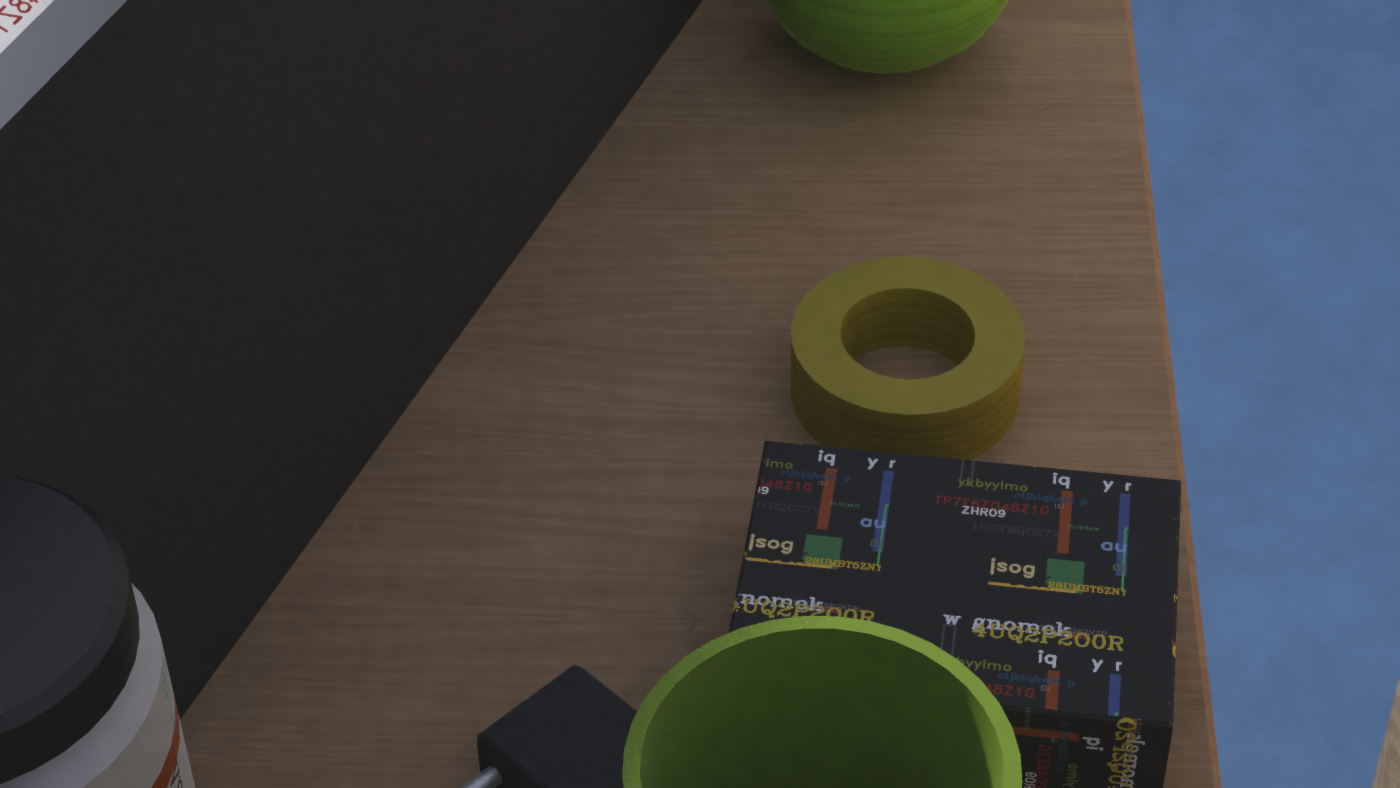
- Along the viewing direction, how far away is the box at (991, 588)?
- Relative to the camera, the box at (991, 588) sits at a depth of 575 mm.
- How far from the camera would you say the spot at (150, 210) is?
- The spot at (150, 210) appears at a camera distance of 519 mm.
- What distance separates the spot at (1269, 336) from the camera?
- The estimated depth of the spot at (1269, 336) from the camera is 1921 mm.
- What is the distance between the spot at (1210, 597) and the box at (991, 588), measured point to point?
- The Euclidean distance from the spot at (1210, 597) to the box at (991, 588) measures 1202 mm.
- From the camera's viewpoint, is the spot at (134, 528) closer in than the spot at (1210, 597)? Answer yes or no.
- yes
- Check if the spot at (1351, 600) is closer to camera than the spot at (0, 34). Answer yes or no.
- no
